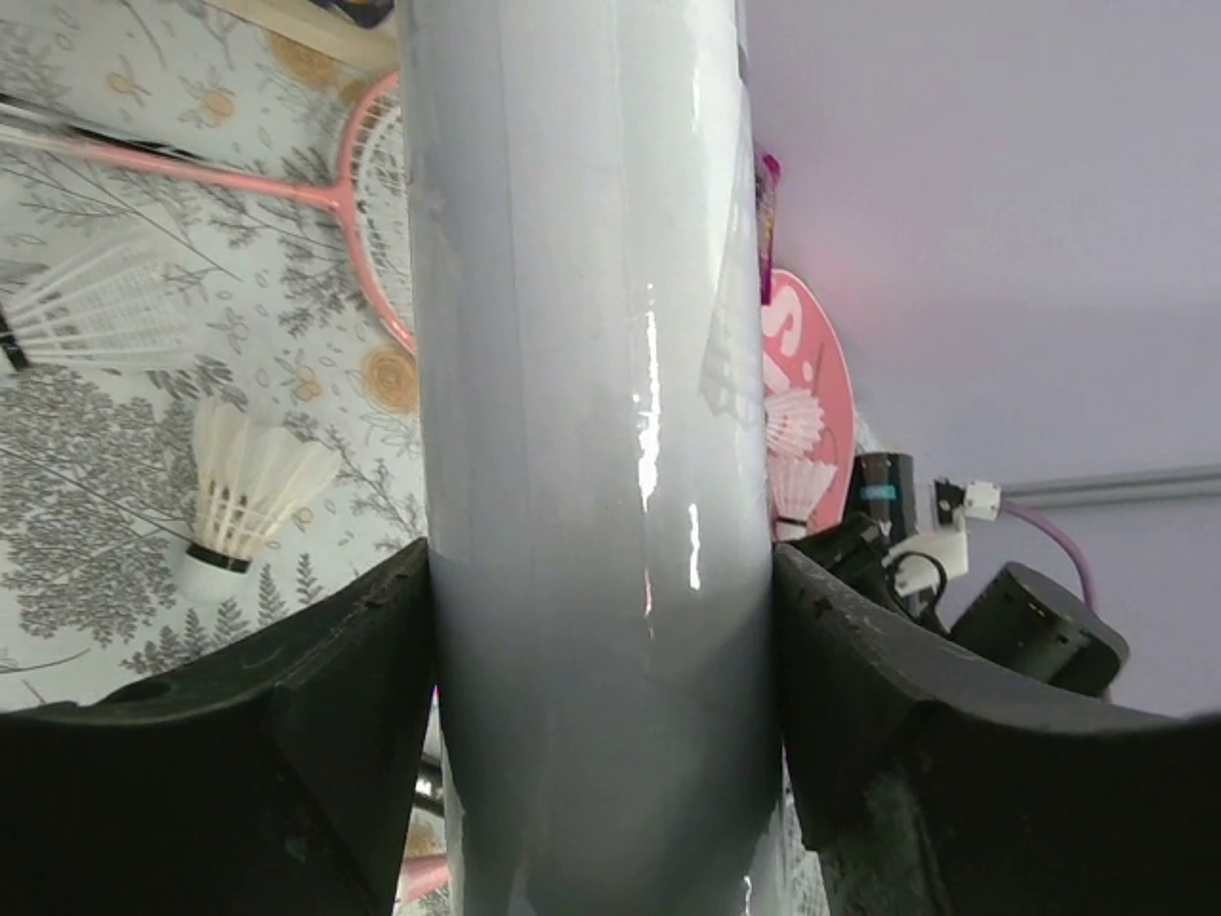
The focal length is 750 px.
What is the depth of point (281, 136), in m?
0.383
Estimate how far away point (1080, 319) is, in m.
0.716
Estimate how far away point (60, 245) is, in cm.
30.4
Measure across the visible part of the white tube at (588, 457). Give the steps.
Real size ≈ 5.4 cm
Edges: (426, 465), (763, 450)
Size in the image = √((763 − 426)² + (465 − 450)²) = 337 px
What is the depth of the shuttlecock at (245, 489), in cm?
33.7
